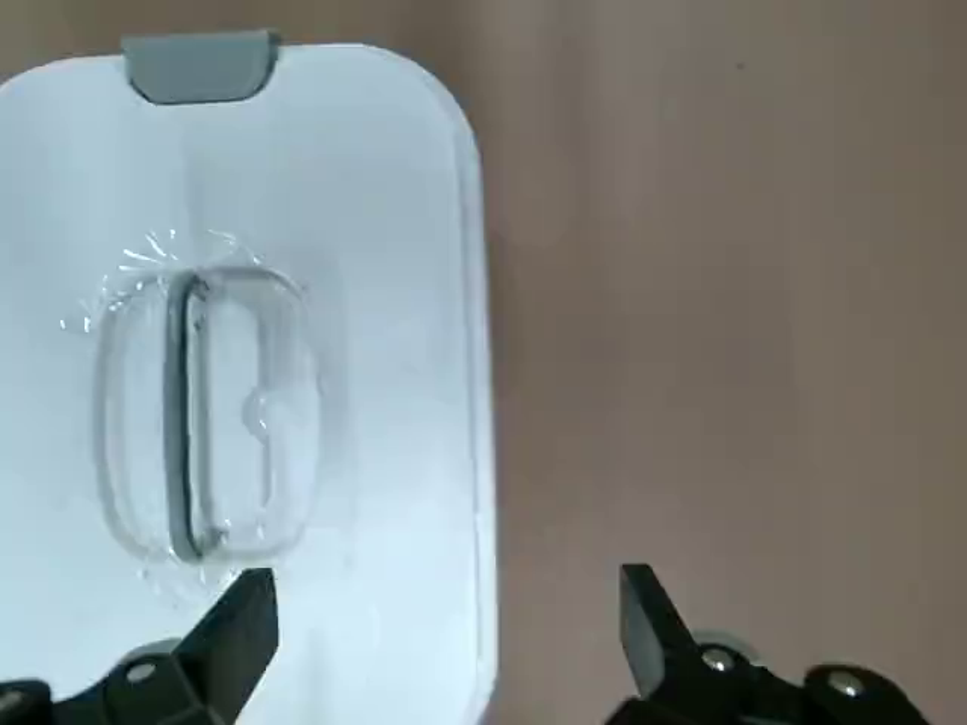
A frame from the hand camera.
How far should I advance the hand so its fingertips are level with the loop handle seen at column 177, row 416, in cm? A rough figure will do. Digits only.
9

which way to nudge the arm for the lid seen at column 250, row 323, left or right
left

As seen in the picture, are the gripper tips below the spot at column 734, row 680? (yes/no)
no

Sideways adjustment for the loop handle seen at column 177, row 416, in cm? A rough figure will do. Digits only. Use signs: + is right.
-12

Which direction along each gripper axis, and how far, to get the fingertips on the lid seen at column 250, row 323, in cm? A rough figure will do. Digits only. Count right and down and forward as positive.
(-10, -6, 11)

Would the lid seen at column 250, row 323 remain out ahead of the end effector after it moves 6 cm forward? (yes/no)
yes

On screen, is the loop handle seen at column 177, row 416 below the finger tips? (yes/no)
no

